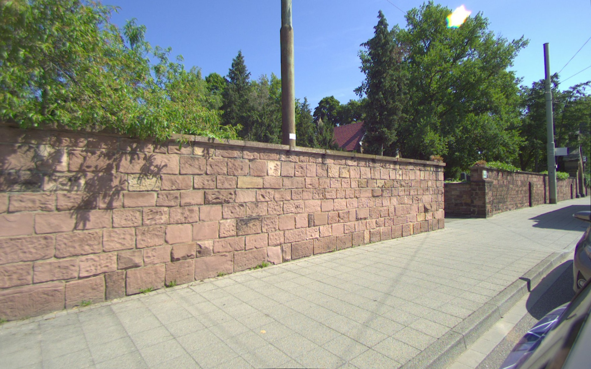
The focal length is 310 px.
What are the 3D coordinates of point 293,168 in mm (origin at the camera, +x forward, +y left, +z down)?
(5412, -28, -212)

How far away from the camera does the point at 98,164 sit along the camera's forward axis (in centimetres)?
349

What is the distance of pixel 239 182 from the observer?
469 centimetres

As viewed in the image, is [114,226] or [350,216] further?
[350,216]

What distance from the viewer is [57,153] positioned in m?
3.24

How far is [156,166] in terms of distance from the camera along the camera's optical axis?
153 inches

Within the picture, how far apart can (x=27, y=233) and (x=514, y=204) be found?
18.5 m

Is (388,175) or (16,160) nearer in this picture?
(16,160)

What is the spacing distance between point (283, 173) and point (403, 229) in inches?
162

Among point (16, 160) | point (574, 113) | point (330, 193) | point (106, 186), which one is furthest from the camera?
point (574, 113)

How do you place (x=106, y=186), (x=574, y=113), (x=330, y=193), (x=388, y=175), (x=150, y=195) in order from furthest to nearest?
(x=574, y=113) → (x=388, y=175) → (x=330, y=193) → (x=150, y=195) → (x=106, y=186)

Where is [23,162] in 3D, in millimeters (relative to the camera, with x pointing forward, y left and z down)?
(3069, 2688, -176)

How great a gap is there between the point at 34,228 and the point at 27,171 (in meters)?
0.56

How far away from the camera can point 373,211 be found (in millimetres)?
6903

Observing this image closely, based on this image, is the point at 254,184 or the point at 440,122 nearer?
the point at 254,184

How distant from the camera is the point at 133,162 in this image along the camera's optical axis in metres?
3.72

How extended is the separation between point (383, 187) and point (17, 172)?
643 cm

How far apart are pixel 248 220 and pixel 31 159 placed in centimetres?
267

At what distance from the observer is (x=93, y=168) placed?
3.45 m

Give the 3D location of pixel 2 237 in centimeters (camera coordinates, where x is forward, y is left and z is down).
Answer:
(293, 278, 52)

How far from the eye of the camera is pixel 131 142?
3.71m

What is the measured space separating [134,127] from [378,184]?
5231 mm

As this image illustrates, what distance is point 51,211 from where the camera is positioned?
3204mm
